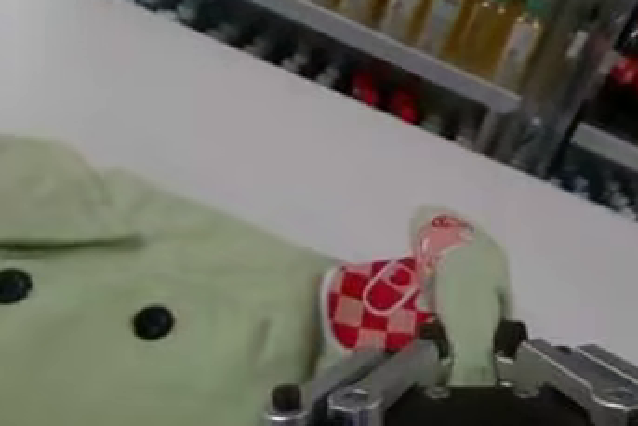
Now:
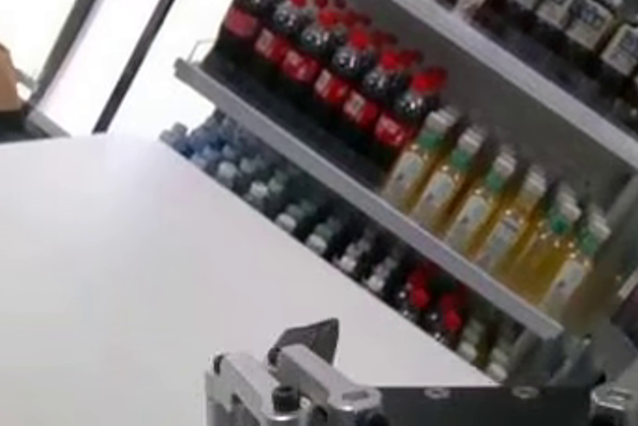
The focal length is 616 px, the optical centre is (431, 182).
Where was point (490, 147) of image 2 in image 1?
out of view
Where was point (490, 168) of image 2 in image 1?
out of view
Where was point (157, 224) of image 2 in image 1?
[0, 29]
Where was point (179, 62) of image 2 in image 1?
out of view
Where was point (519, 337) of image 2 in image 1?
[482, 120]
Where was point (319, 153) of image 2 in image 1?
out of view
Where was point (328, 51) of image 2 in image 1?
out of view
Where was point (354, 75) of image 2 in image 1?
out of view
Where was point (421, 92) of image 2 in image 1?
out of view
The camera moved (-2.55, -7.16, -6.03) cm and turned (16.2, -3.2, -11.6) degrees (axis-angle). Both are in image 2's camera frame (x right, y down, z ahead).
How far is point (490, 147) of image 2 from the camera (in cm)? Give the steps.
Same point in image 1: out of view, so can't triangulate
Depth by eye ≈ 124.6 cm
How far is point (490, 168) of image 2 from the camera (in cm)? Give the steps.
Same point in image 1: out of view, so can't triangulate
Depth by eye ≈ 114.1 cm
